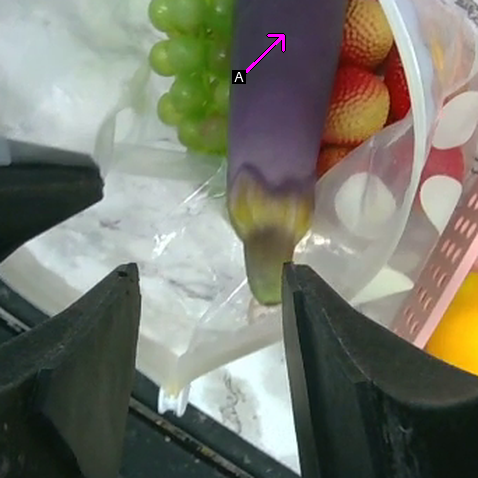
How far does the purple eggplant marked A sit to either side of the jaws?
Right: 2.5 centimetres.

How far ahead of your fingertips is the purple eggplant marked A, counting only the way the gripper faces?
10.4 centimetres.

